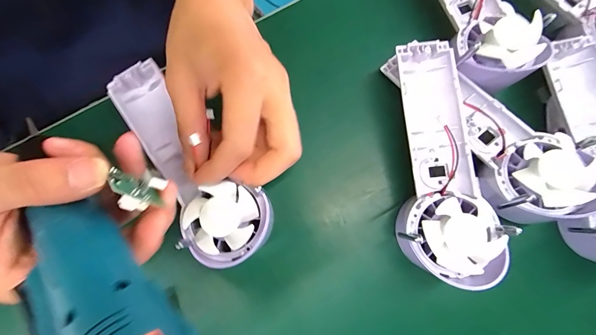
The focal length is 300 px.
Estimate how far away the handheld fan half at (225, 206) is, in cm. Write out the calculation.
Endpoints: (110, 82), (254, 253)
True size ≈ 16.8 cm
Size in pixels = sqrt((254 - 110)^2 + (253 - 82)^2) = 224 px
Depth = focal length * true size / size in pixels = 300 * 16.8 / 224 = 22.5 cm
